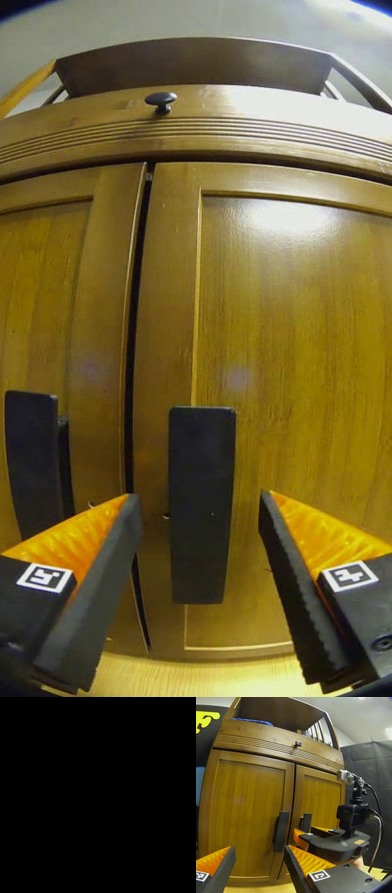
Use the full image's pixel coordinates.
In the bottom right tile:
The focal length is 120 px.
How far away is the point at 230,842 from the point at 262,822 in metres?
0.119

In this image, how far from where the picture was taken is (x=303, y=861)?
106 mm

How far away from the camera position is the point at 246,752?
12.47 inches

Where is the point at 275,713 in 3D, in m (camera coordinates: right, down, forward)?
(-0.074, -0.658, 0.636)

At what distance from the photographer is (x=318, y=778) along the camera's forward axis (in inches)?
17.51

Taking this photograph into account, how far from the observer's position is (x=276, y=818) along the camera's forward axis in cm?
35.4

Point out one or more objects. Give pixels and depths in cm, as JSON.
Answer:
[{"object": "small dark knob", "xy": [298, 743], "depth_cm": 38.9}]

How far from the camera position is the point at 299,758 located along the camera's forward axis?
1.344 feet

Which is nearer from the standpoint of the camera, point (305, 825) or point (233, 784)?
point (233, 784)

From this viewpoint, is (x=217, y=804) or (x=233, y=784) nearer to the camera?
(x=217, y=804)

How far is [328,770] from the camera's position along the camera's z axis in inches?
18.84

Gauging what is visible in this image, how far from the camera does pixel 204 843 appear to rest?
0.231 m

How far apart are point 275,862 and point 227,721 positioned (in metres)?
0.604

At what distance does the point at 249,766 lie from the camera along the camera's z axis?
0.318 meters

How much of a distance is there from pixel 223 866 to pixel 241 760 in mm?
315

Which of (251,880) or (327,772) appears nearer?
(251,880)

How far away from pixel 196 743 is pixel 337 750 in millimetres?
891

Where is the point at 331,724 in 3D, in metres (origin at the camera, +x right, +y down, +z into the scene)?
(0.282, -0.494, 0.591)
